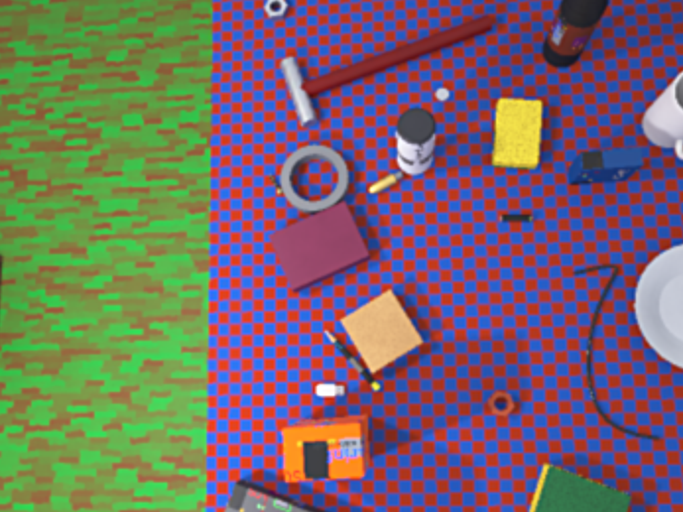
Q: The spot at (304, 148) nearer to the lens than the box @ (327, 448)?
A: No
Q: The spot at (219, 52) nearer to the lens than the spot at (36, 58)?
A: Yes
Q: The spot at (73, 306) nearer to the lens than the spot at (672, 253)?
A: No
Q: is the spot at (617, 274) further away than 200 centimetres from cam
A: No
